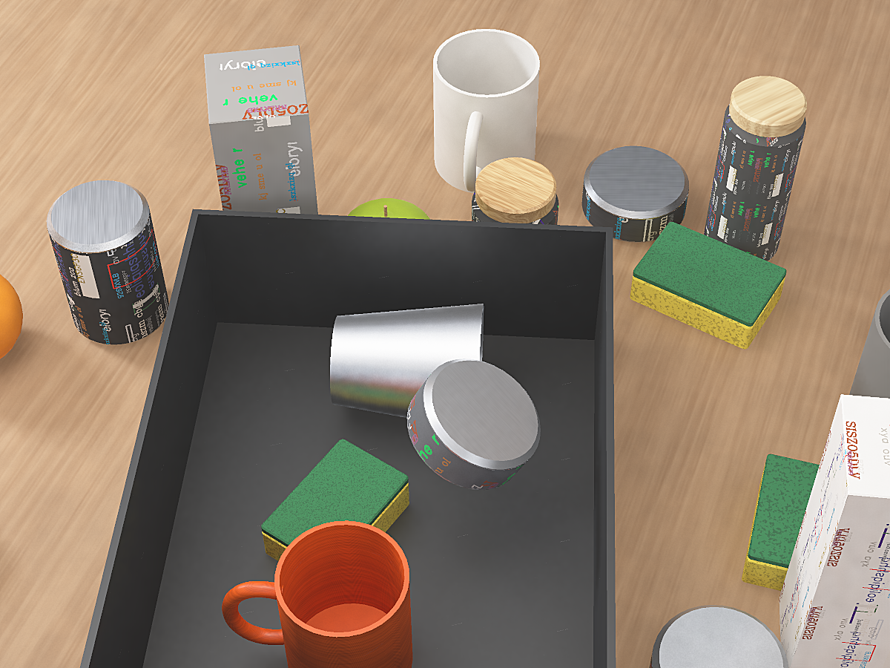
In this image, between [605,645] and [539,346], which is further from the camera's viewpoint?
[539,346]

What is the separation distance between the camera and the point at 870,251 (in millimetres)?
1239

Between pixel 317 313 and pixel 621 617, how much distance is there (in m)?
0.332

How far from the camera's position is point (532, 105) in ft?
4.069

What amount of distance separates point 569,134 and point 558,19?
0.159 meters

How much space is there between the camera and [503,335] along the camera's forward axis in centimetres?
117.8

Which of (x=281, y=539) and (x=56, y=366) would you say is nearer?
(x=281, y=539)

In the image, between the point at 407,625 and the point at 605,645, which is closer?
the point at 605,645

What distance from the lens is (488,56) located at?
50.34 inches

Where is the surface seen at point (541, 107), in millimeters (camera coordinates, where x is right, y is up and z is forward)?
(84, 199, 1356)

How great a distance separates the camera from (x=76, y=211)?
1.117 m

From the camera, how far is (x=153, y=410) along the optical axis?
99.3 centimetres

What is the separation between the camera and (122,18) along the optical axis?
144.0 cm

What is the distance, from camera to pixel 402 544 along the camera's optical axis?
1.056 meters

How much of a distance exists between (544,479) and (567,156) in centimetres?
34.0

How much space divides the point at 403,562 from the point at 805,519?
0.817 feet

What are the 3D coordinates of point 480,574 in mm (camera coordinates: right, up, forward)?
(24, -162, 1040)
